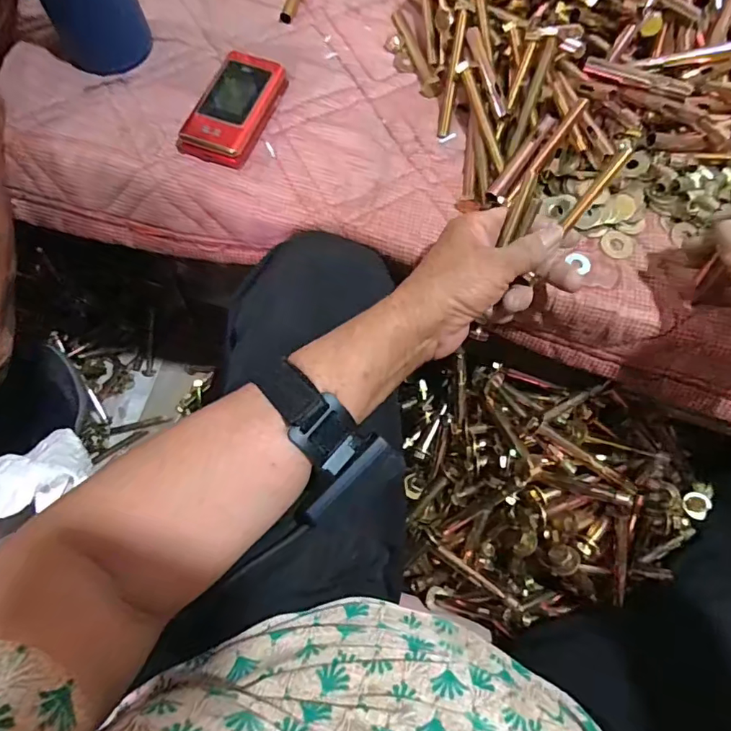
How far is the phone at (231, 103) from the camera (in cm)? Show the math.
Edge pixels: (262, 58), (204, 160)
Actual size across the line of sight ≈ 10.0 cm
Size in pixels = √((262 - 204)² + (160 - 58)²) = 117 px
Focal length ≈ 500 px
Depth = focal length · actual size / size in pixels = 500 · 10.0 / 117 = 42.7 cm
